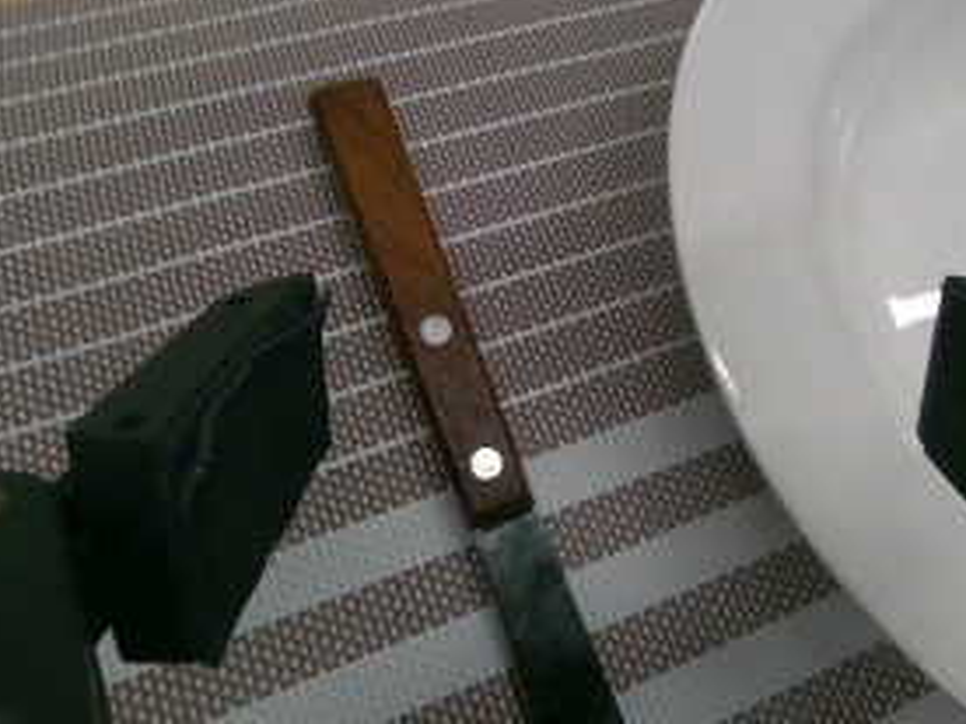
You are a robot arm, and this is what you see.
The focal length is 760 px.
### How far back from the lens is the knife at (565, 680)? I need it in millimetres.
Looks like 134 mm.

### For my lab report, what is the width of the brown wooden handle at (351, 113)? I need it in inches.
Around 0.5 in across.

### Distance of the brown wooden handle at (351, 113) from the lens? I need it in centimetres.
It's 16.3 cm away.

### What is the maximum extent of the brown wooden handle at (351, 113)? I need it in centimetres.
9.8 cm, roughly.

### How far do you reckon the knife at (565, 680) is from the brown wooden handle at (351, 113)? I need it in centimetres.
It's about 12.0 cm.

